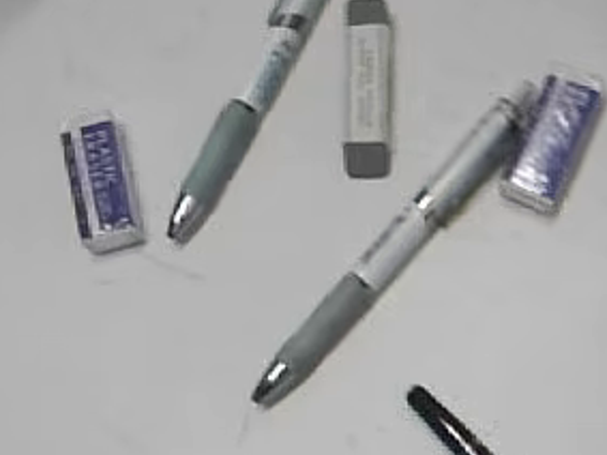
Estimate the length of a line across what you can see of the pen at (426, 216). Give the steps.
Real span ≈ 14.0 cm
Edges: (261, 404), (533, 95)
Span in the image = √((533 − 261)² + (404 − 95)²) = 412 px
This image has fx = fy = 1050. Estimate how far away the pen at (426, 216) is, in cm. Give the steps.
Depth = focal length × real span / span in the image = 1050 × 14.0 / 412 = 35.7 cm
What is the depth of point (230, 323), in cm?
35.9
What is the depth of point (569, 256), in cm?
35.0
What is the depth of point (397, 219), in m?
0.351
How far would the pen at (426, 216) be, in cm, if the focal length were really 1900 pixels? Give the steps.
Depth = focal length × real span / span in the image = 1900 × 14.0 / 412 = 64.6 cm
